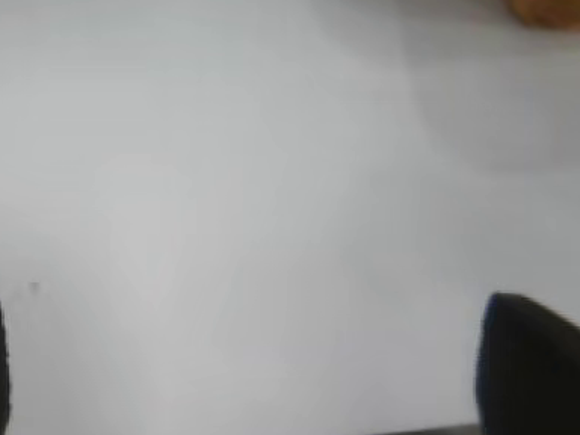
Question: Camera distance of the point at (200, 115), in centimetres?
Answer: 35 centimetres.

Question: Measure the straight-line distance from the point at (458, 147) to the point at (98, 355). Use centimetres.
Answer: 19 centimetres.

Question: In this picture, how far from the camera is the point at (248, 183), in centimetres?
Answer: 35 centimetres.

Question: What's the camera depth reading for the point at (458, 147), in centimetres?
Answer: 37 centimetres.

Question: How much distance separates the camera from the point at (243, 257), in centimetres?
Answer: 35 centimetres.

Question: What's the range from the camera to the point at (98, 355), in centimetres?
Answer: 33 centimetres.

Question: Looking at this photo, what's the depth of the point at (103, 417), in centimetres?
Answer: 33 centimetres.

